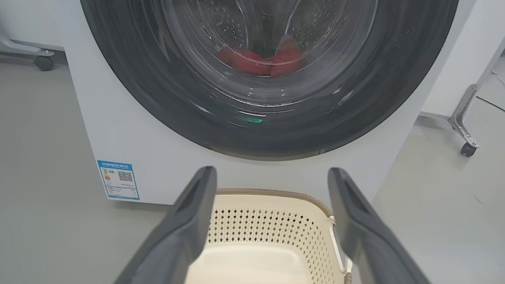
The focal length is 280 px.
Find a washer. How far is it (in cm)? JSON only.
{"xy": [253, 36], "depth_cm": 46.0}
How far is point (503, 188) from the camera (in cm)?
90.2
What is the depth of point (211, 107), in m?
0.42
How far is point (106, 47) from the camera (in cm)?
35.7
